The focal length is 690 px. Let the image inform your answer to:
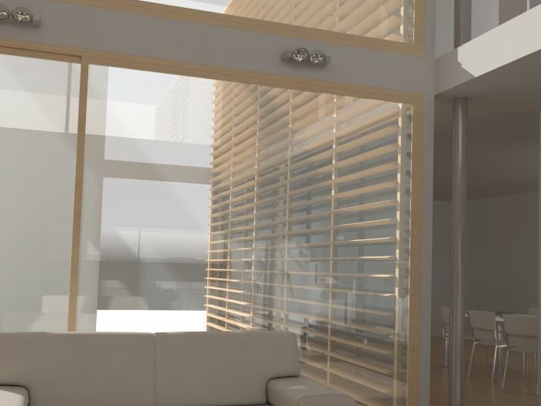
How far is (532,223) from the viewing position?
11639mm

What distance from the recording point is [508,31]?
474 cm

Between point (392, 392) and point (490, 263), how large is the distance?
806 cm

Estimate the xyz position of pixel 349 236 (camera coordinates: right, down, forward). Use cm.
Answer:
(61, 26, 530)

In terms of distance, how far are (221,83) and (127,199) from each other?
3.61ft

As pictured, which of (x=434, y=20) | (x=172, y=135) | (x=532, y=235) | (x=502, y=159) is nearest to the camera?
(x=172, y=135)

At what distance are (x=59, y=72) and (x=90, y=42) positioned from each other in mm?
302

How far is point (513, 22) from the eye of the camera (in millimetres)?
4692

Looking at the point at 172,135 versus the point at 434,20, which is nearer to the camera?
the point at 172,135

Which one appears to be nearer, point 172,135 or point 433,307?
point 172,135

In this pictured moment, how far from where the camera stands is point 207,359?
4.01 m

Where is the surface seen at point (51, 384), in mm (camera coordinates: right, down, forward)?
(-1171, 972, 3703)

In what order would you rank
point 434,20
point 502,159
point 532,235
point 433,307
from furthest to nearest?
point 433,307, point 532,235, point 502,159, point 434,20

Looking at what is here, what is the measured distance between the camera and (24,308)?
4.57 m

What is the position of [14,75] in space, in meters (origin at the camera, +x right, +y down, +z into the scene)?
(-1.70, -0.84, 4.68)

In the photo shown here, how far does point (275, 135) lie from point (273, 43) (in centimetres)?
70

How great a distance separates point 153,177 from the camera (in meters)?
4.88

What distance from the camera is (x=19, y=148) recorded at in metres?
4.65

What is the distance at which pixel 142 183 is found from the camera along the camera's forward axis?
4.85 meters

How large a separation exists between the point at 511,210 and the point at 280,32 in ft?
27.2

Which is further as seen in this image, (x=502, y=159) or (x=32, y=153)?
(x=502, y=159)

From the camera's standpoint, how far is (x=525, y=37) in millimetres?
4559

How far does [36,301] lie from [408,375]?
283 centimetres
